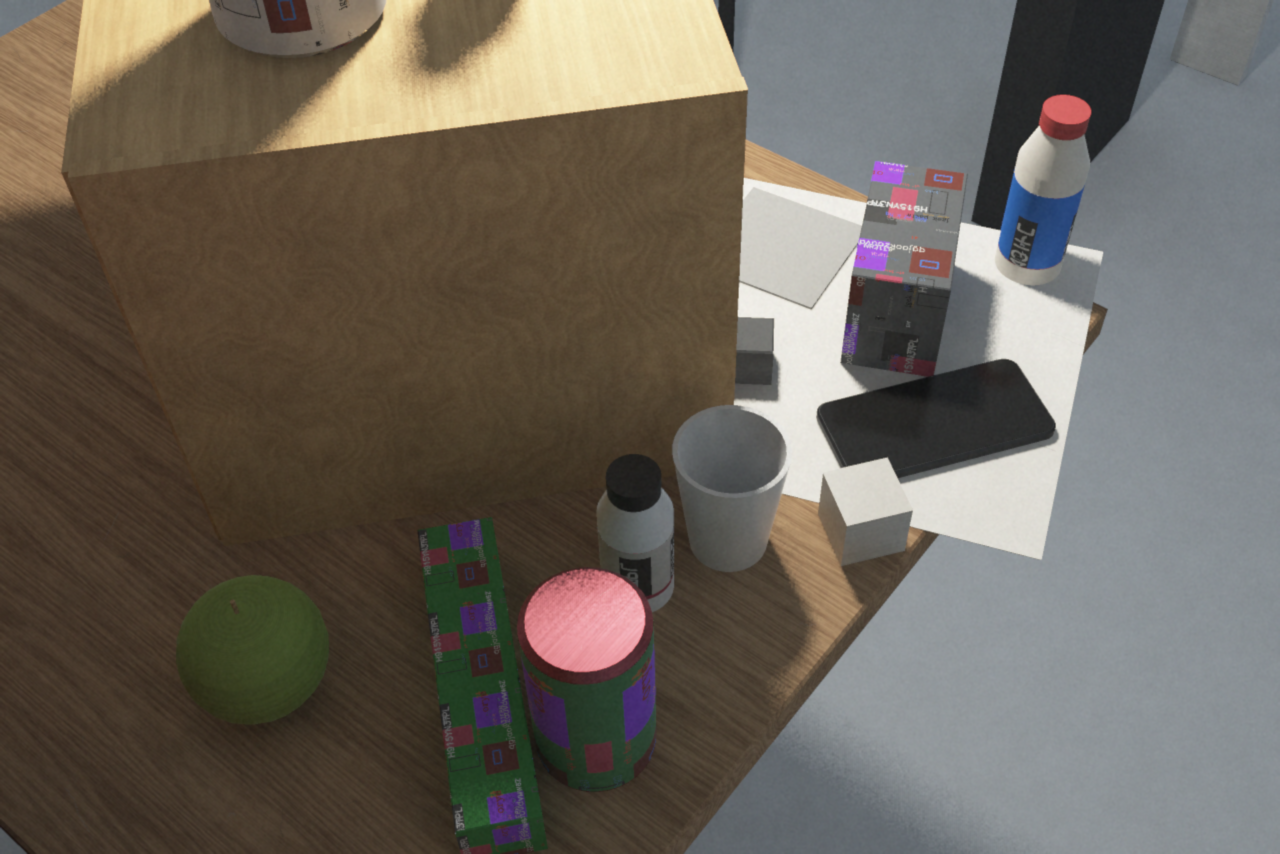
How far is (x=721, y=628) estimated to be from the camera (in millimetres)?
820

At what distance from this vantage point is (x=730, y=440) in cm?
83.1

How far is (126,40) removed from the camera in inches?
28.06

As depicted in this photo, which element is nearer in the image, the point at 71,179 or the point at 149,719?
the point at 71,179

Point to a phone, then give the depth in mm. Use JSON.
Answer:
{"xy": [937, 419], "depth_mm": 906}

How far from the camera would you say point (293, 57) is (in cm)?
69.9

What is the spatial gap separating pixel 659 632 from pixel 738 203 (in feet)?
0.832

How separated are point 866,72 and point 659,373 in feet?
6.491

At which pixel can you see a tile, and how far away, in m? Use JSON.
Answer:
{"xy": [792, 247], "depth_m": 1.022}

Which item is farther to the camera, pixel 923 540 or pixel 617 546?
pixel 923 540

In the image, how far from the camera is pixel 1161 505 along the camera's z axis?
1.986m

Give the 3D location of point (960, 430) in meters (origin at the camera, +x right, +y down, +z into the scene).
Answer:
(0.204, 0.002, 0.900)

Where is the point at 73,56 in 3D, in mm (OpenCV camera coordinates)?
(-479, -313, 1197)

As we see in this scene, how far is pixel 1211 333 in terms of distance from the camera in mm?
2196

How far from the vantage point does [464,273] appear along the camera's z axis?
73.1cm

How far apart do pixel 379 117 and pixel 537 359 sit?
176 mm

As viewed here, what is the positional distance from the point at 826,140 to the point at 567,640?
197.8cm

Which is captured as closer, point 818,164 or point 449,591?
point 449,591

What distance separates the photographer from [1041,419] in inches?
35.60
